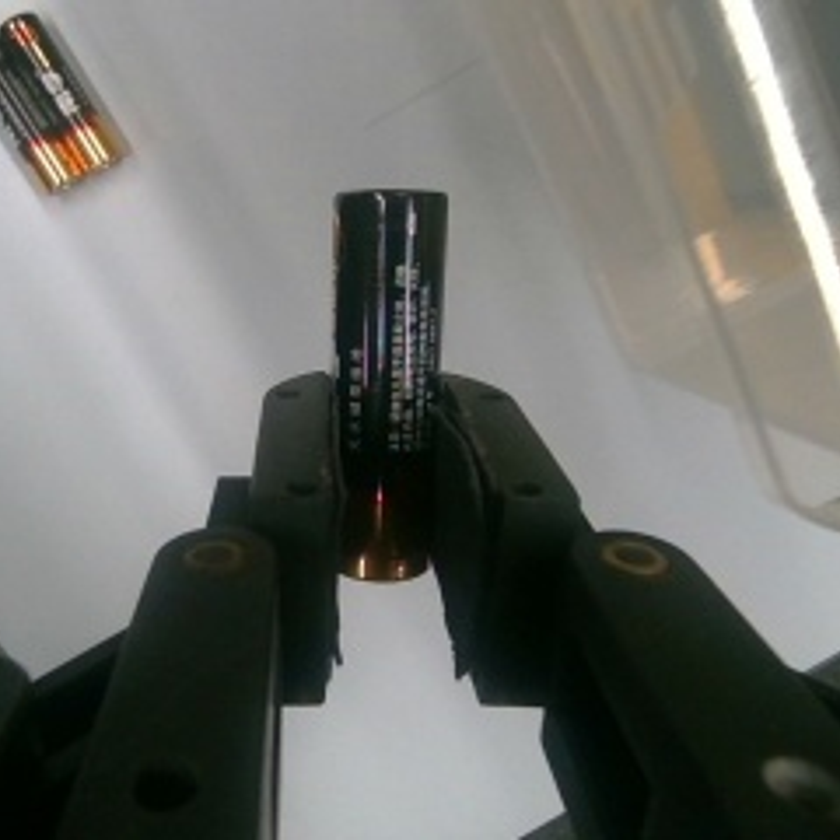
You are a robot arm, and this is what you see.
the black battery actual length: 53 millimetres.
the black battery breadth: 13 millimetres.
